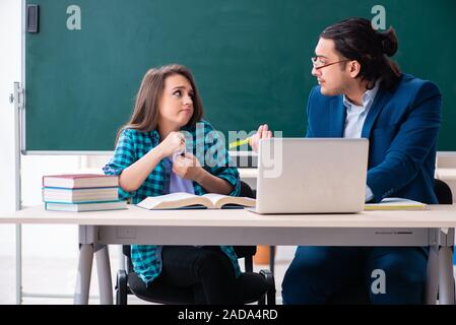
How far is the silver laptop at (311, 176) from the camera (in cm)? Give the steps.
Opposite edges: (257, 176), (366, 176)
Real size: about 32.7 cm
Size in pixels = 366 - 257 = 109 px
Focal length: about 1160 px
Depth = focal length * real size / size in pixels = 1160 * 32.7 / 109 = 348.0 cm
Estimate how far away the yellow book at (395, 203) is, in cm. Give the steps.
Opposite edges: (364, 205), (427, 205)
Real size: about 20.1 cm
Size in pixels = 427 - 364 = 63 px
Depth = focal length * real size / size in pixels = 1160 * 20.1 / 63 = 370.1 cm
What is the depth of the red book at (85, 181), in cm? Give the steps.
Opposite edges: (42, 180), (118, 180)
Real size: about 23.6 cm
Size in pixels = 118 - 42 = 76 px
Depth = focal length * real size / size in pixels = 1160 * 23.6 / 76 = 360.2 cm
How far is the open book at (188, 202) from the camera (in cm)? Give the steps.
Opposite edges: (137, 203), (255, 200)
Real size: about 37.6 cm
Size in pixels = sqrt((255 - 137)^2 + (203 - 200)^2) = 118 px
Depth = focal length * real size / size in pixels = 1160 * 37.6 / 118 = 369.6 cm
